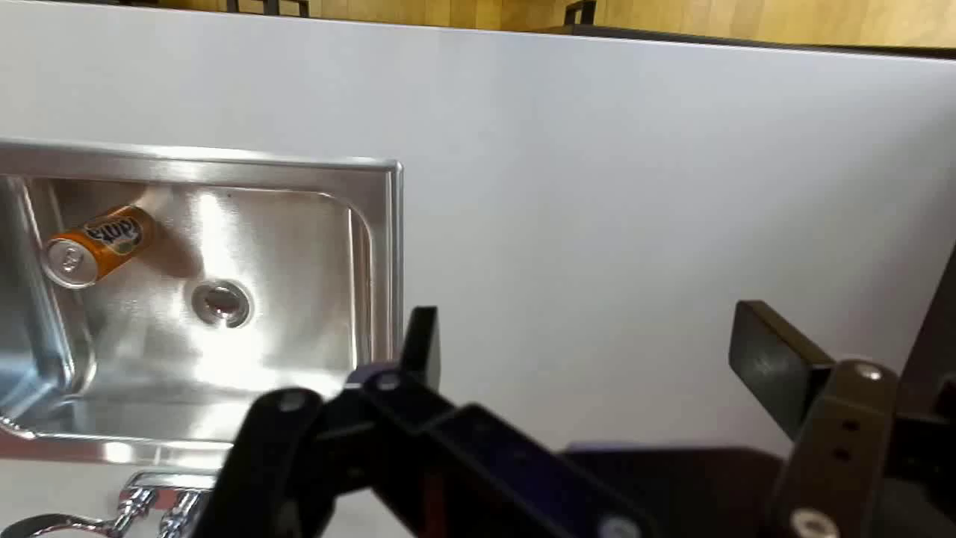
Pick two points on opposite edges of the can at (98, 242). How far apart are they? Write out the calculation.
Real size ≈ 5.6 cm
Endpoints: (88, 221), (111, 271)
Size in pixels = √((111 - 88)² + (271 - 221)²) = 55 px
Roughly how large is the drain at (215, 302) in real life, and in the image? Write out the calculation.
Real size ≈ 6.9 cm
Endpoints: (192, 299), (249, 307)
Size in pixels = √((249 - 192)² + (307 - 299)²) = 58 px
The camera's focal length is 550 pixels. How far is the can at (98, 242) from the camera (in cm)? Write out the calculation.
Depth = focal length · real size / size in pixels = 550 · 5.6 / 55 = 56.0 cm
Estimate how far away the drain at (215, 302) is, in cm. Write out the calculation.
Depth = focal length · real size / size in pixels = 550 · 6.9 / 58 = 65.4 cm
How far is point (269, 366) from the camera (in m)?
0.706
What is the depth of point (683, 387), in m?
0.581
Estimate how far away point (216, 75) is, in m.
0.461
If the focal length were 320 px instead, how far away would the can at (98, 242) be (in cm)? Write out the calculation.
Depth = focal length · real size / size in pixels = 320 · 5.6 / 55 = 32.6 cm
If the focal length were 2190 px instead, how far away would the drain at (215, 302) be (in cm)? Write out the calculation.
Depth = focal length · real size / size in pixels = 2190 · 6.9 / 58 = 260.5 cm
